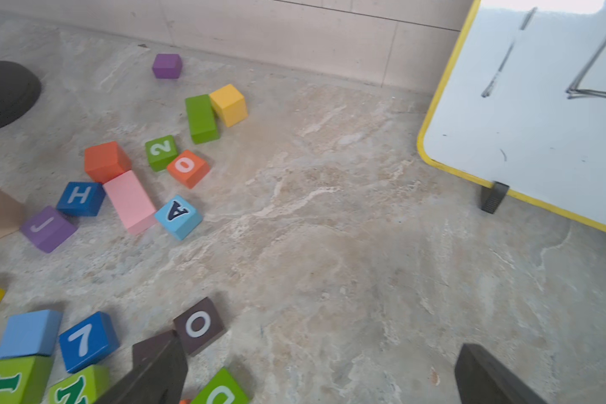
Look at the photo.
Q1. Is the strip of image to the left of the pink block seen at (134,206) narrower than the strip to its right? Return JSON.
A1. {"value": "yes"}

Q2. Which direction in the camera image, right or left, would you advise sending the gripper so it ends up nearer the plain yellow block seen at (228,100)? Return JSON.
A2. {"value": "left"}

Q3. Would a rightward swipe starting at the pink block seen at (134,206), as seen by the camera, head toward the plain yellow block seen at (228,100)? Return JSON.
A3. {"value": "yes"}

